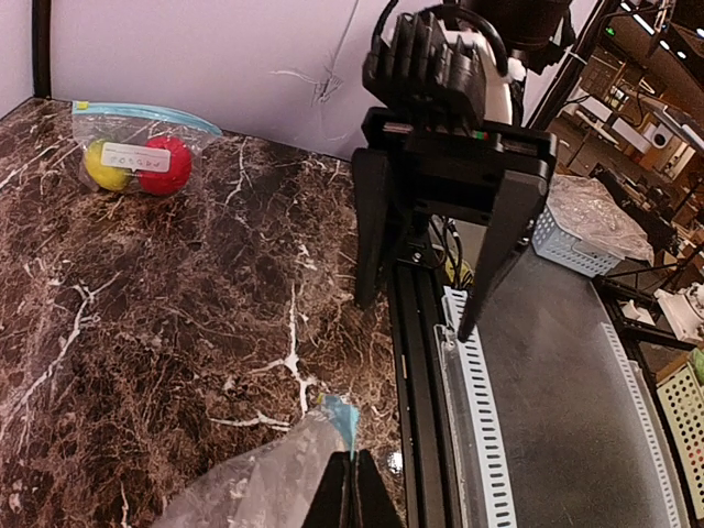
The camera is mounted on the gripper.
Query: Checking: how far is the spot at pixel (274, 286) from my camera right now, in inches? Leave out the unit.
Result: 16.4
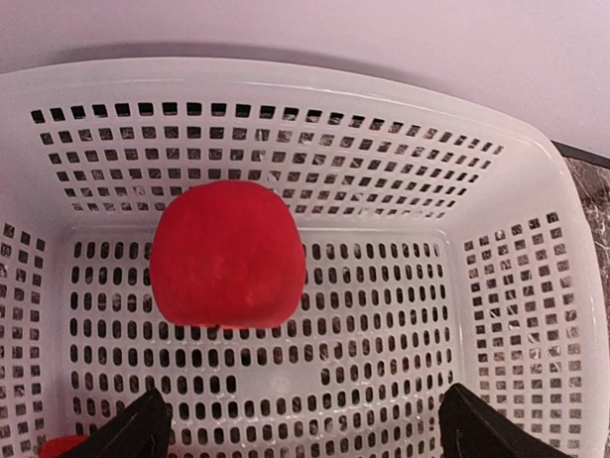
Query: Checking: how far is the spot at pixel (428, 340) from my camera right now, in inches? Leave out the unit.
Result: 8.7
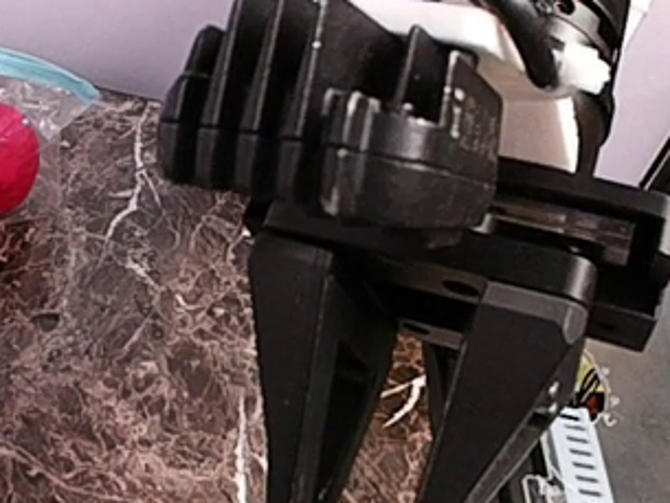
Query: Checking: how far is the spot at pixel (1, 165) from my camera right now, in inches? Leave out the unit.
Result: 16.9
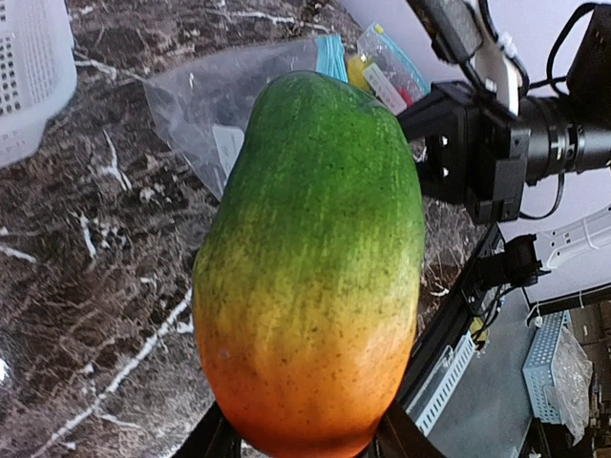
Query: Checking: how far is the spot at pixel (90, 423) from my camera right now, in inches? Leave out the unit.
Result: 7.8
